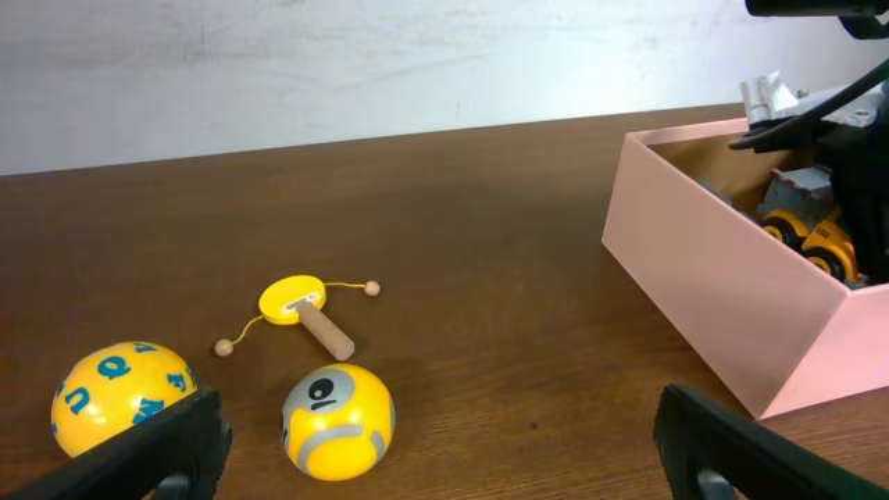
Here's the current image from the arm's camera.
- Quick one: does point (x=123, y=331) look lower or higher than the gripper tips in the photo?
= higher
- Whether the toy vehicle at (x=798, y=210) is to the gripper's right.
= yep
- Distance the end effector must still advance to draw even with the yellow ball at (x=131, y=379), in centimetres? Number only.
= 10.1
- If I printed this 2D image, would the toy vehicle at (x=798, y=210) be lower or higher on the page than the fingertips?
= higher
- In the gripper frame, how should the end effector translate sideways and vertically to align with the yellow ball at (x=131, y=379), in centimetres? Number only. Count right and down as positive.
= -15.7, 8.4
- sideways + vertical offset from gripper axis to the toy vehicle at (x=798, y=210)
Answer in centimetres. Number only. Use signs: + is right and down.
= 27.2, 5.1
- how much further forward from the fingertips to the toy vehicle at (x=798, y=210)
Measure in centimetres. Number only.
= 25.4
